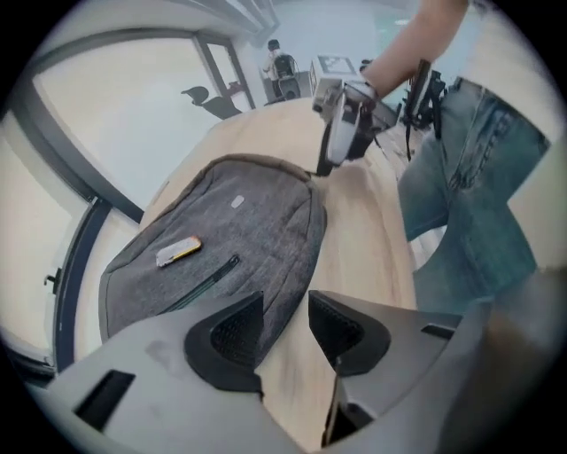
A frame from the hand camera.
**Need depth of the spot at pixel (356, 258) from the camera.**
Approximately 15.9 cm.

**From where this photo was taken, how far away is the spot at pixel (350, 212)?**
Approximately 19.4 cm.

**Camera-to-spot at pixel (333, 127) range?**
Approximately 15.3 cm.

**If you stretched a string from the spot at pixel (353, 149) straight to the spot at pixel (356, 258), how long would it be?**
Approximately 17.4 cm.

